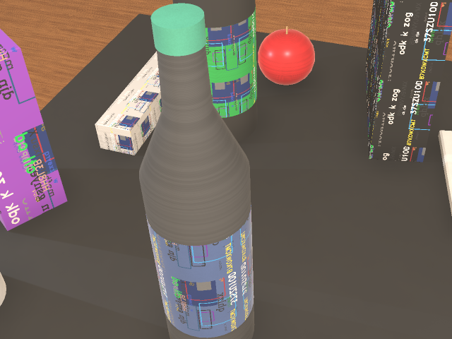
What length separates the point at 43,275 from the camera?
597mm

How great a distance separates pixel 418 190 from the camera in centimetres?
65.9

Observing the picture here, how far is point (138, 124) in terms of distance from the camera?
2.351 ft

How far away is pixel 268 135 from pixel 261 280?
0.22m

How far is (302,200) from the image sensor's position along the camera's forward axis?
65.6cm

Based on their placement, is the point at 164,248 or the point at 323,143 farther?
the point at 323,143

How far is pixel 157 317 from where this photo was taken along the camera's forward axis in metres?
0.55

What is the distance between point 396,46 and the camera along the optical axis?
601 mm

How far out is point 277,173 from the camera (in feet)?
2.26

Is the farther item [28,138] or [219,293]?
[28,138]

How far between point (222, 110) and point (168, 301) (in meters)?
0.28

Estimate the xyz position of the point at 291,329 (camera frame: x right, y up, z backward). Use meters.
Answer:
(0.057, -0.140, -0.538)

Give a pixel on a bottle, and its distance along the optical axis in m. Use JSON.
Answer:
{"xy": [196, 192], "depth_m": 0.389}

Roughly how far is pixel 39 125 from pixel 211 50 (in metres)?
0.19

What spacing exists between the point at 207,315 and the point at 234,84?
11.62 inches

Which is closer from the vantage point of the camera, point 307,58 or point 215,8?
point 215,8

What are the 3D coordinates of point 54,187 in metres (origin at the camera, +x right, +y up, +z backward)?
(-0.182, -0.019, -0.650)

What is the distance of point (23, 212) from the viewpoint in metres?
0.64
